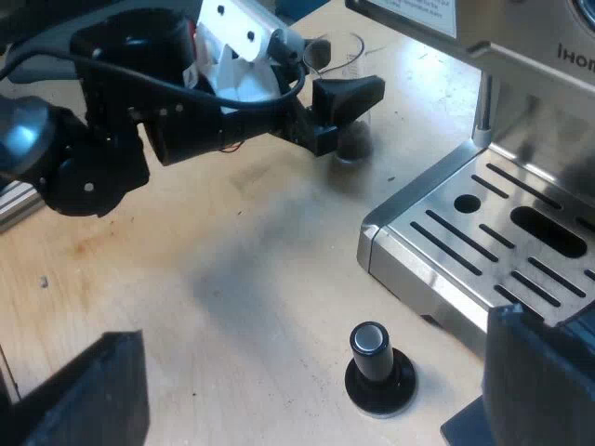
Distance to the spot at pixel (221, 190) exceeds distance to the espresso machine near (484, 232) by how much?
16.8 cm.

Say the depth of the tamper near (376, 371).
36.6 cm.

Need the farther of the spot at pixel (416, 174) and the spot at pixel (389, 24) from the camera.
The spot at pixel (416, 174).

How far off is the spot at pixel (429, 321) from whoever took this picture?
42.8 cm.

